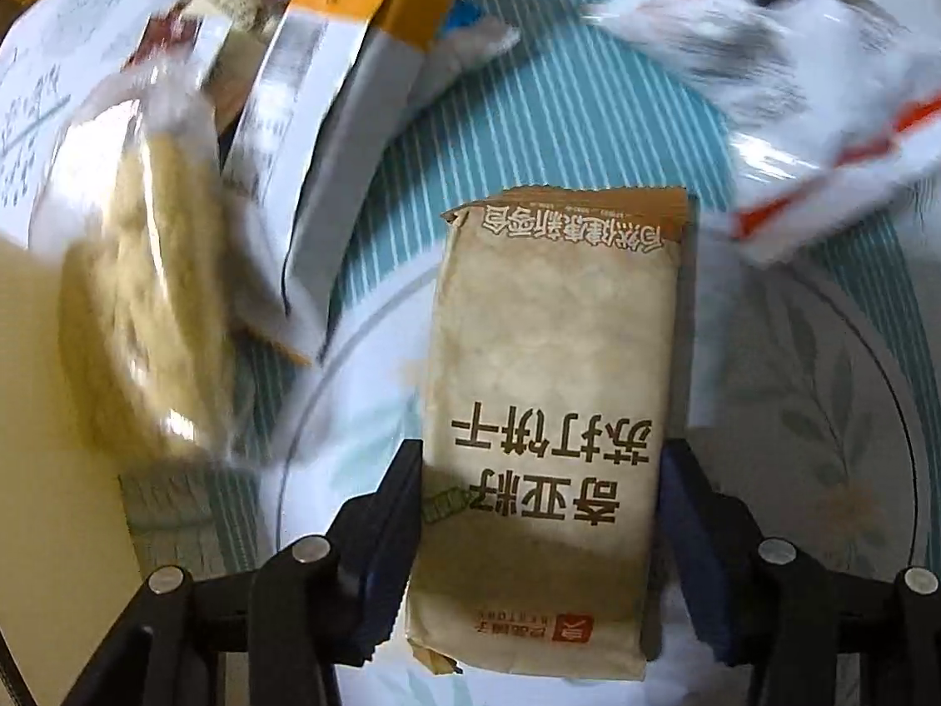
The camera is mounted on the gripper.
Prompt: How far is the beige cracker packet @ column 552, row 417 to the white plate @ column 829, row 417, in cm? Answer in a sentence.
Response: The distance of the beige cracker packet @ column 552, row 417 from the white plate @ column 829, row 417 is about 8.2 centimeters.

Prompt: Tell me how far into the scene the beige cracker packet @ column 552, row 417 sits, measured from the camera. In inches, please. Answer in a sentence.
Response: In camera coordinates, the beige cracker packet @ column 552, row 417 has a depth of 4.3 inches.

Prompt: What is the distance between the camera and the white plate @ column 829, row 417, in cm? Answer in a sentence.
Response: In this image, the depth of the white plate @ column 829, row 417 is roughly 12.8 centimeters.

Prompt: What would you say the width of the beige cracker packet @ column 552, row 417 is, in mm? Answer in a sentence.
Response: In reality, the beige cracker packet @ column 552, row 417 is 54 millimeters wide.

